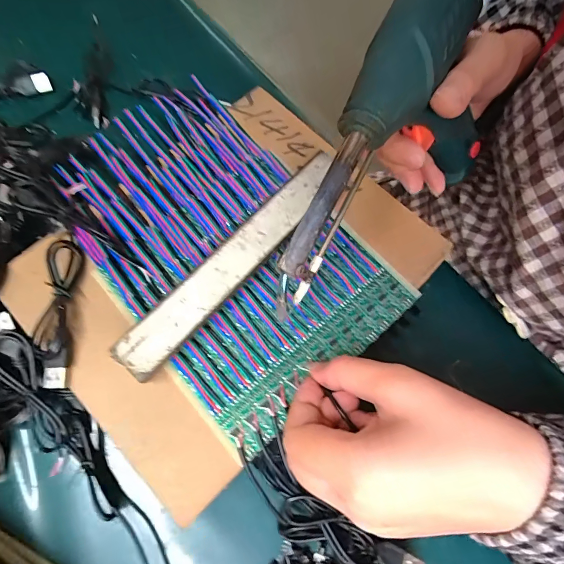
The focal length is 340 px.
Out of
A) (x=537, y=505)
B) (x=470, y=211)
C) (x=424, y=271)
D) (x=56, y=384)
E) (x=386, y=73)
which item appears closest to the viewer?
(x=537, y=505)

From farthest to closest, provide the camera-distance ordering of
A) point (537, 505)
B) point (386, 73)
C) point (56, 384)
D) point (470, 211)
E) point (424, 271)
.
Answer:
point (470, 211)
point (424, 271)
point (56, 384)
point (386, 73)
point (537, 505)

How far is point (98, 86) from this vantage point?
32.3 cm

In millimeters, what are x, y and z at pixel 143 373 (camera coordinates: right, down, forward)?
(-81, 53, 196)

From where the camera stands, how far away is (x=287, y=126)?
11.44 inches

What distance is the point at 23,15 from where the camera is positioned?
1.486 feet

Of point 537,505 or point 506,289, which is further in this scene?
point 506,289

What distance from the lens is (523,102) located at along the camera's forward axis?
23.6cm

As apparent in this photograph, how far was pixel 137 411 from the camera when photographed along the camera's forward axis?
8.36 inches

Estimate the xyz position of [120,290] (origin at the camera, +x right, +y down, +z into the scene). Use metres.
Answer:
(-0.111, 0.006, 0.230)

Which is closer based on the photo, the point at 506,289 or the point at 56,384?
the point at 56,384

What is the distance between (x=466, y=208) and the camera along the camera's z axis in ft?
0.99

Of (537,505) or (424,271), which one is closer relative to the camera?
(537,505)

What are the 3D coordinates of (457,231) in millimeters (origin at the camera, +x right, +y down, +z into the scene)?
(157, -45, 318)

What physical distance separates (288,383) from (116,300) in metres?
0.13

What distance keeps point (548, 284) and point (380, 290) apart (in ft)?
0.34

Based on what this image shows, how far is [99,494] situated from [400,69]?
30.7cm

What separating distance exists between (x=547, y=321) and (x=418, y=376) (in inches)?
5.00

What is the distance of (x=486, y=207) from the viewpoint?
0.30 m

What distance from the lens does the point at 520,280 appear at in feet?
0.78

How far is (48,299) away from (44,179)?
0.09m

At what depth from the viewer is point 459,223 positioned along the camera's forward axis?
0.32m

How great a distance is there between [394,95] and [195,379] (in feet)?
0.65
